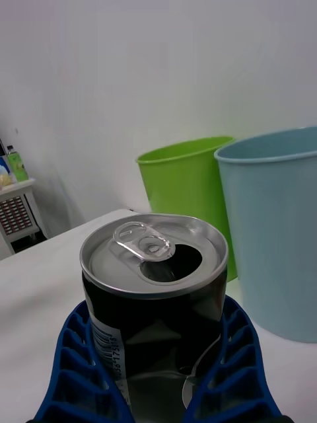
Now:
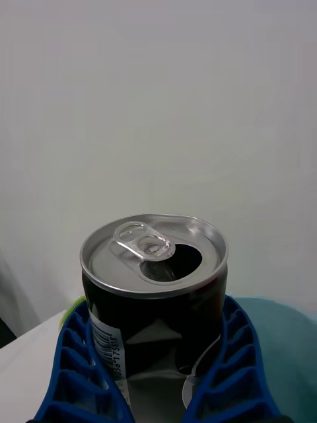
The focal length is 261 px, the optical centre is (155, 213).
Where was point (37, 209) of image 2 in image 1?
[103, 106]
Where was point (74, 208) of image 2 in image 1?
[140, 92]
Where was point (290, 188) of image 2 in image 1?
out of view
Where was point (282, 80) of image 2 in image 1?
out of view
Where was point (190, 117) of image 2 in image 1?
out of view
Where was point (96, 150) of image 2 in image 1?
[168, 19]
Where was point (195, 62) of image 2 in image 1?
out of view
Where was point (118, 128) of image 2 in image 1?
out of view
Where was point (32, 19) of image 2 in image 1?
out of view
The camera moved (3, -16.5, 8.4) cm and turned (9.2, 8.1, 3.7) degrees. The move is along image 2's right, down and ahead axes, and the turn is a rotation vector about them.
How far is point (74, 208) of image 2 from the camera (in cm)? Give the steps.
In image 1: (140, 92)
Lens distortion: small
With the camera's turn undone = (140, 92) rotated by (-9.2, -8.1, -3.7) degrees = (98, 140)
Disparity in y = 140 - 208 = -68 px
Pixels from centre = 140 - 213 = -73 px
Depth = (focal length * move down - pixels from centre * move ahead) / disparity = (261 * (-16.5) - (-73) * 8.4) / (-68) = (-4306.5 - (-613.2)) / (-68) = -3693.3 / (-68) = 54.3 cm
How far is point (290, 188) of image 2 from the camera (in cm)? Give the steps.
In image 1: out of view, so can't triangulate
Depth by eye ≈ 23.9 cm
